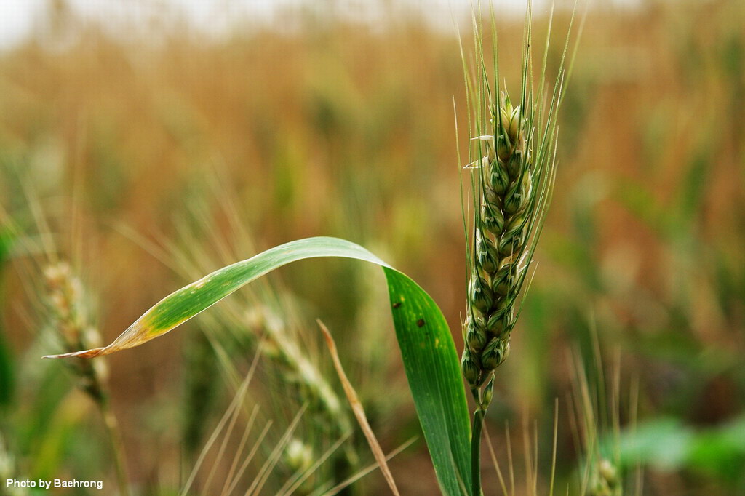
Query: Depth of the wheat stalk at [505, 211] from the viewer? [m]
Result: 0.233 metres
